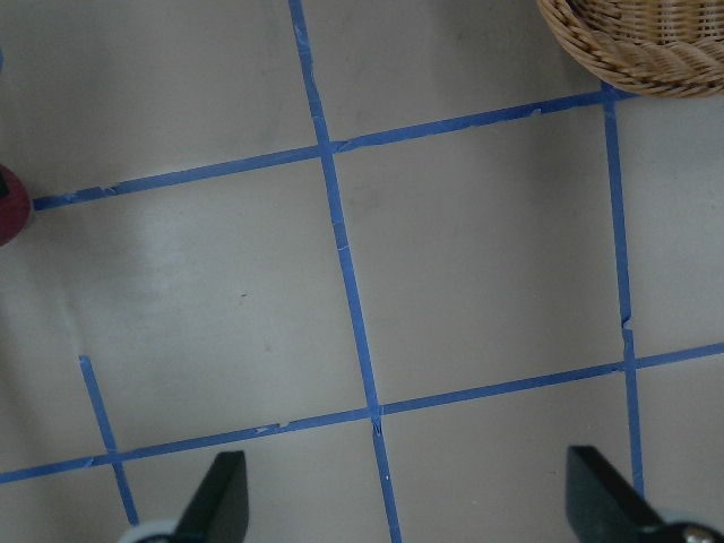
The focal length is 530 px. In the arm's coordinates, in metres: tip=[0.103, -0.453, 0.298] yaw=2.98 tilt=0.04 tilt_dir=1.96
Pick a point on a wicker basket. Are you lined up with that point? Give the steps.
Wicker basket: at (660, 48)
Where the gripper would land: (373, 293)
Offset right in the picture ≈ 0.221 m
Offset up in the picture ≈ 0.191 m
Picture right, in the arm's axes = (cos(yaw), sin(yaw)) = (cos(2.98), sin(2.98)) = (-0.987, 0.161)
Picture up, in the arm's axes = (-sin(yaw), cos(yaw)) = (-0.161, -0.987)
Move = offset right × picture right + offset up × picture up = 0.221 × (-0.987, 0.161) + 0.191 × (-0.161, -0.987) = (-0.249, -0.153) m
New position = tip + move = (0.103, -0.453) + (-0.249, -0.153) = (-0.146, -0.606) m
Distance to move = √((-0.249)² + (-0.153)²) = 0.292 m
Lined up (within 0.02 m)? 0.292 ≥ 0.02, so no
